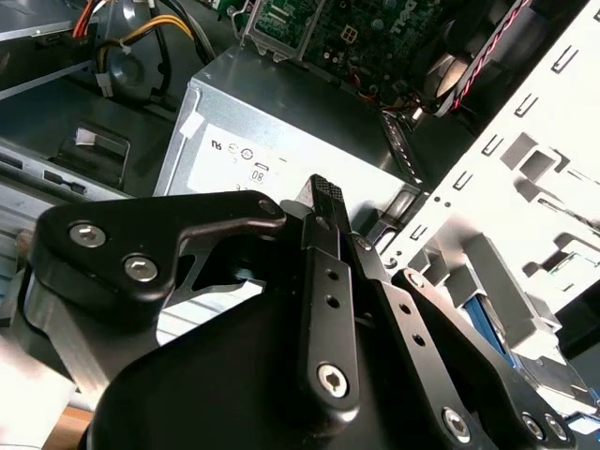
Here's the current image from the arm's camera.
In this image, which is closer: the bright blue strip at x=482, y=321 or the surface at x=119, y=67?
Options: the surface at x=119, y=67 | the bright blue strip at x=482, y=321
the surface at x=119, y=67

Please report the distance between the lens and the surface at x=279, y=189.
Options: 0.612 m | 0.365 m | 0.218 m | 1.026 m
0.218 m

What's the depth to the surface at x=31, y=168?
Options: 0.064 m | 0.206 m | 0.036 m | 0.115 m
0.206 m

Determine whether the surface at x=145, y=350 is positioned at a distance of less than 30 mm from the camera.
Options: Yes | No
No

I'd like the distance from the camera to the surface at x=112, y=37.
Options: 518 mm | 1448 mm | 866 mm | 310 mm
310 mm

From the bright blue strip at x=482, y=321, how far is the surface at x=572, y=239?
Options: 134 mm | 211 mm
134 mm

